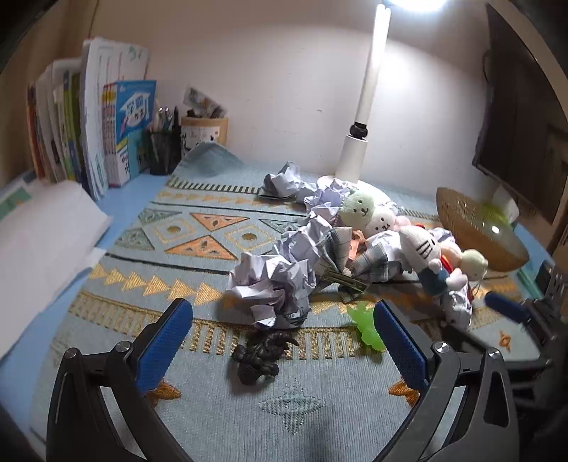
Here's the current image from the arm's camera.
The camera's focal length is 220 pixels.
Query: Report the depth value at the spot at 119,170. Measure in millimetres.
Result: 325 mm
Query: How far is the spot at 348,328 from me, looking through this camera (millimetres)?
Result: 179 mm
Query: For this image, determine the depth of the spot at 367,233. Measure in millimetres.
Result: 264 mm
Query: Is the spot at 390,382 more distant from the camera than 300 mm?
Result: no
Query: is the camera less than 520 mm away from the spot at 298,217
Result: yes
